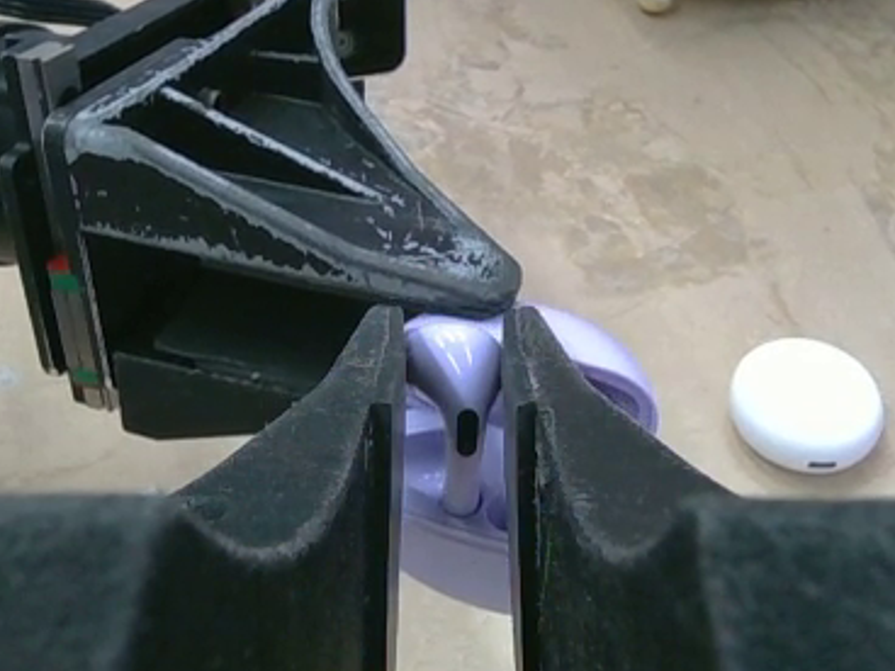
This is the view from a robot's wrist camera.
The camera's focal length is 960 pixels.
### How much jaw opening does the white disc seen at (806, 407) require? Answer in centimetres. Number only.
5

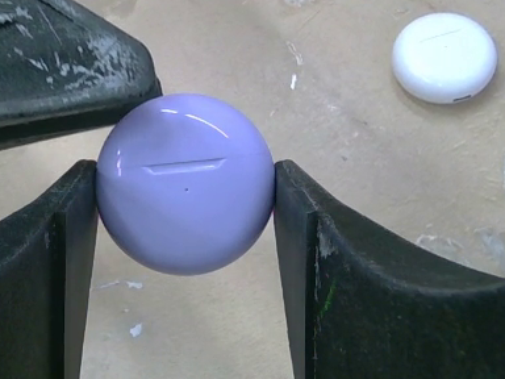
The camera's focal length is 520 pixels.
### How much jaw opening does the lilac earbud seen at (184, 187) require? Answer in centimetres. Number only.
5

